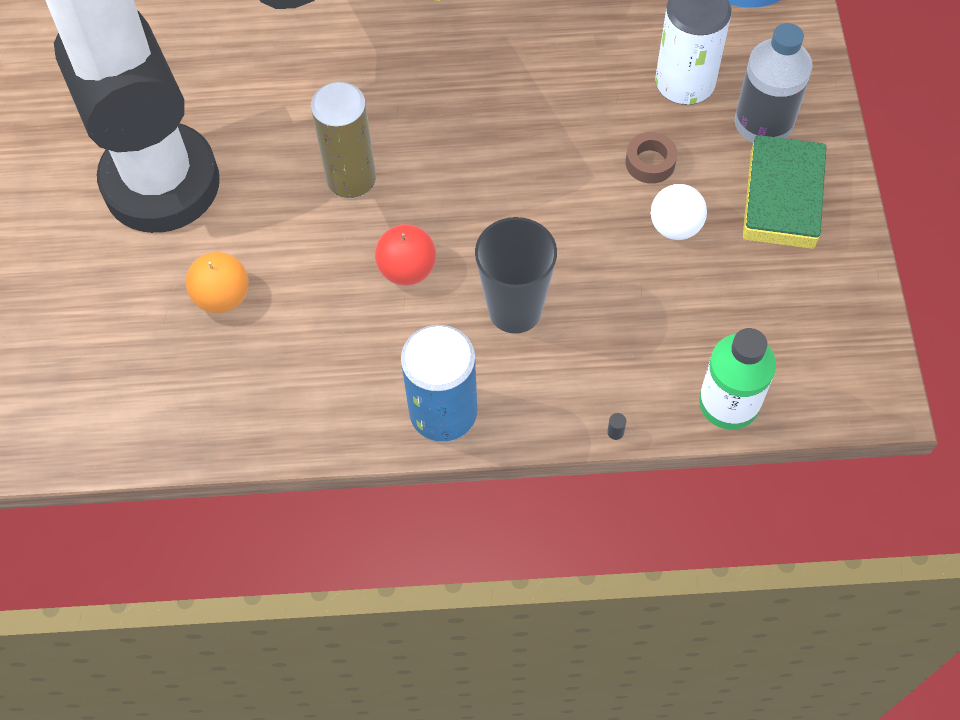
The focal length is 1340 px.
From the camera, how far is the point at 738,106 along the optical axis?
1.421 meters

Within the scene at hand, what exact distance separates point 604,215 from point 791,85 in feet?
0.747

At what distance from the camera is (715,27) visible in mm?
1350

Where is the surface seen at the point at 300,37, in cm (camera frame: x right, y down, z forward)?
(-20.3, -36.4, 150.8)

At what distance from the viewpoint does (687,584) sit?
1.058 meters

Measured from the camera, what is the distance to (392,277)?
1327 millimetres

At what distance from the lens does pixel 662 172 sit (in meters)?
1.396

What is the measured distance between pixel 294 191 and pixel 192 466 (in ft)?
1.058

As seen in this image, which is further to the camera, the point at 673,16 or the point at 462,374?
the point at 673,16

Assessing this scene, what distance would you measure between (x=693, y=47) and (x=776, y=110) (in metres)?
0.108

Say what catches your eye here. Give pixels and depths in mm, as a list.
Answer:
- sponge (785,192): 1369 mm
- bottle (774,85): 1343 mm

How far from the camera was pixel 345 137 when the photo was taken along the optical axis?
131.0 centimetres

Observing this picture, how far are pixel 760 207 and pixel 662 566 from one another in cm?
71.0

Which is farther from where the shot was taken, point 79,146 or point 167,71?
point 79,146

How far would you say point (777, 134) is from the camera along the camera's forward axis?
1414mm

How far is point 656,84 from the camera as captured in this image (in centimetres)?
146.2

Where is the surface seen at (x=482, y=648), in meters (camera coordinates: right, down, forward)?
(0.002, 0.252, 1.167)

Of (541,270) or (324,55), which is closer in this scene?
(541,270)
